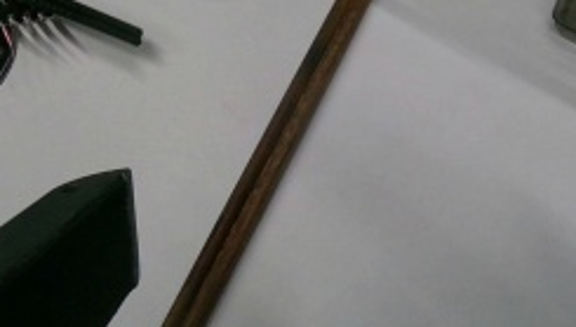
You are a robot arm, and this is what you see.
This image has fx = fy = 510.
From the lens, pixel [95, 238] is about 7.8 cm away.
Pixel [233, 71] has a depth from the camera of 20.4 cm.
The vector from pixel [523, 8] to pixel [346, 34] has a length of 7.6 cm.
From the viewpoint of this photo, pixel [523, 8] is 20.7 cm away.
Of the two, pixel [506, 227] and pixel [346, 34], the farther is pixel [346, 34].
